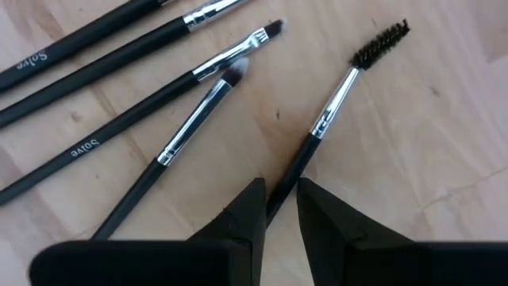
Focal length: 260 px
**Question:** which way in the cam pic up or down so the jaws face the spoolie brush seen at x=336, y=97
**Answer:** Up.

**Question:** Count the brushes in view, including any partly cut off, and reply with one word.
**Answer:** Five

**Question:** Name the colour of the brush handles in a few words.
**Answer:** Black

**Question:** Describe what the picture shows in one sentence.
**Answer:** Black gripper fingers are positioned at the handle of a spoolie brush, with several other slim makeup brushes lying beside it on a light wood-look surface.

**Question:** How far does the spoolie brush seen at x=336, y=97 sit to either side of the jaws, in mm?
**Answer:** Right 22 millimeters.

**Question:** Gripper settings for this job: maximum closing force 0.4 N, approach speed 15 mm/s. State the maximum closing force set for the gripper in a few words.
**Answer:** 0.4 N

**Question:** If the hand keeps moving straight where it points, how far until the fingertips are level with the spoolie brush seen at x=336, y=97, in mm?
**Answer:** 7 millimeters.

